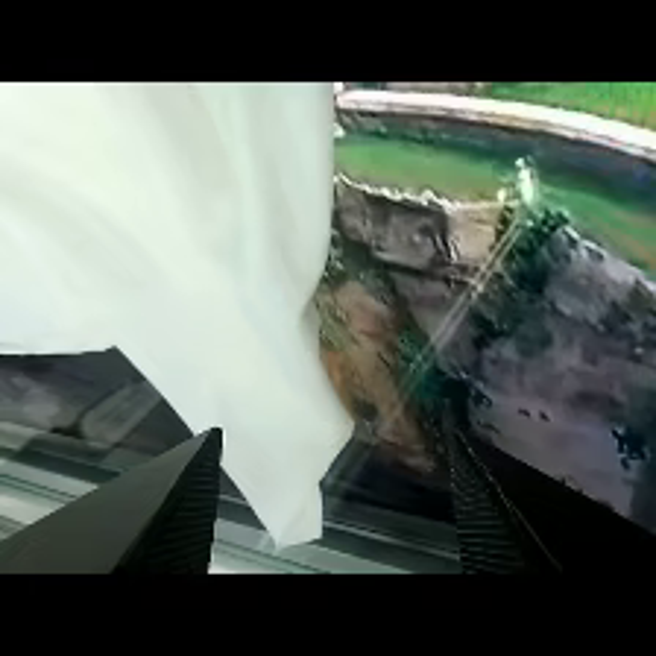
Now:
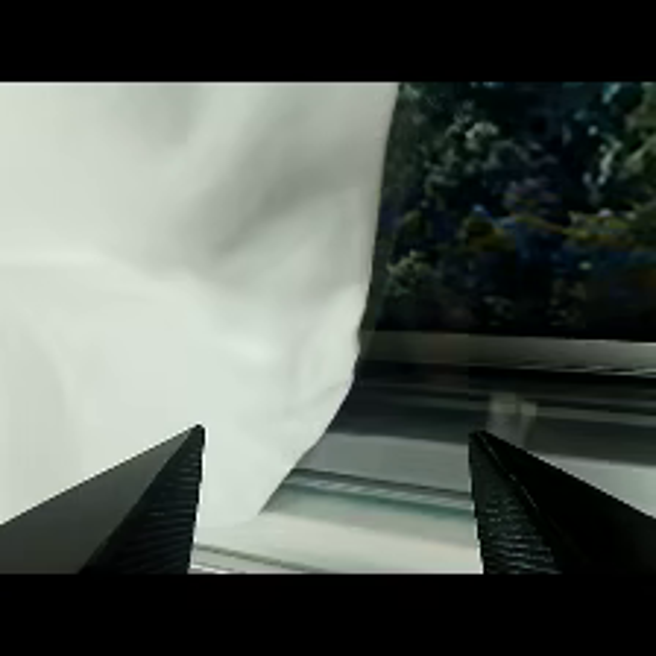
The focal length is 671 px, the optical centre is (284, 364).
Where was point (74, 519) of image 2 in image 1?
on the gripper
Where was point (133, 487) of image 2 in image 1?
on the gripper
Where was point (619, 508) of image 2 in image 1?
on the gripper
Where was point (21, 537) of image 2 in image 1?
on the gripper
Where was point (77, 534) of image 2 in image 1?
on the gripper
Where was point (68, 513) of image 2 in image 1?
on the gripper
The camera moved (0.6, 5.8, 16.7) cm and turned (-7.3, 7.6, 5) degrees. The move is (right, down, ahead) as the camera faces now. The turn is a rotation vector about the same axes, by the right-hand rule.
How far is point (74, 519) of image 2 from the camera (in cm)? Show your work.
In image 1: it moves with the camera, so can't triangulate
Depth ≈ 12.1 cm
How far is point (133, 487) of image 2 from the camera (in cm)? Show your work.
In image 1: it moves with the camera, so can't triangulate
Depth ≈ 13.8 cm
